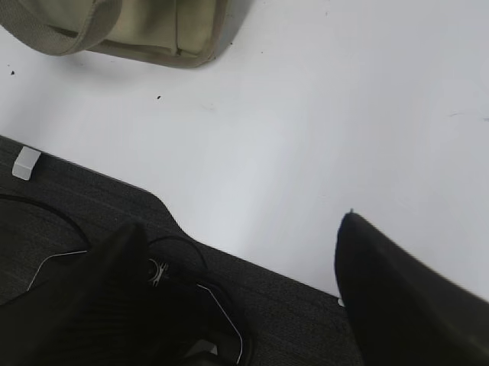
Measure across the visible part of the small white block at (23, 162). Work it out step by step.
Actual size ≈ 5.8 cm
Endpoints: (16, 159), (34, 167)
Size in pixels = √((34 - 16)² + (167 - 159)²) = 20 px
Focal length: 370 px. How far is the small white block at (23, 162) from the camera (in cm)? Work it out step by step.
Distance from the camera = focal length · actual size / size in pixels = 370 · 5.8 / 20 = 107.3 cm
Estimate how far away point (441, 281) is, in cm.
8.1
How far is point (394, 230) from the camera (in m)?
0.305
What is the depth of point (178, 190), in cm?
32.6
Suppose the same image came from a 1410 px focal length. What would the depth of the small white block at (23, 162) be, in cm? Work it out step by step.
Distance from the camera = focal length · actual size / size in pixels = 1410 · 5.8 / 20 = 408.9 cm
